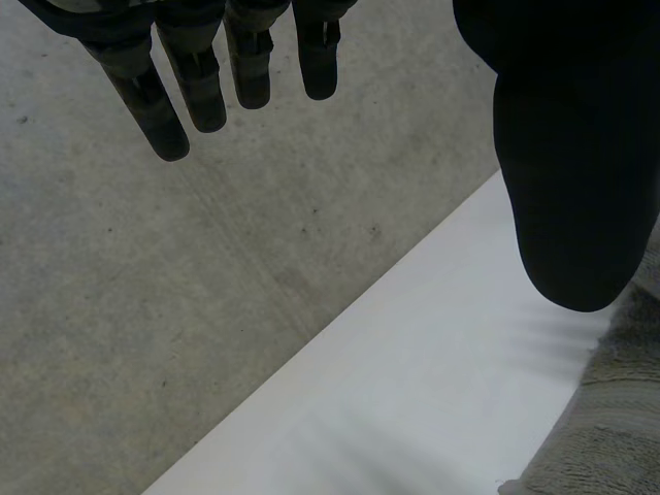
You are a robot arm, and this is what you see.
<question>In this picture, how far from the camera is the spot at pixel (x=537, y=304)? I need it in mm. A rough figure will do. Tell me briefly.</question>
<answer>404 millimeters, roughly.</answer>
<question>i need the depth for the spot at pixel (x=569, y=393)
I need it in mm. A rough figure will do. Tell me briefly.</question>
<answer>Somewhere near 295 millimeters.</answer>
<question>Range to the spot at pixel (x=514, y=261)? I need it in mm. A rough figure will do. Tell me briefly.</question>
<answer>Around 505 millimeters.</answer>
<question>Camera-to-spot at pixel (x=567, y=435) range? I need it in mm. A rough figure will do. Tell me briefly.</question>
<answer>That's 260 millimeters.</answer>
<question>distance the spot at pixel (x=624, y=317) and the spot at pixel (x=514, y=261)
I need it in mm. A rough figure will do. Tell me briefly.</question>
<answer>It's about 184 millimeters.</answer>
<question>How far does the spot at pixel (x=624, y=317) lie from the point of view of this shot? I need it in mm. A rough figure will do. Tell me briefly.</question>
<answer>I'd say 325 millimeters.</answer>
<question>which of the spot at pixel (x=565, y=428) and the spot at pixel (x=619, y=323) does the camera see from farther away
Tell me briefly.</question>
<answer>The spot at pixel (x=619, y=323) lies farther out.</answer>
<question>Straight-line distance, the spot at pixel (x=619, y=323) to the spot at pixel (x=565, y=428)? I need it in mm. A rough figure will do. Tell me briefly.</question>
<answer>That's roughly 112 millimeters.</answer>
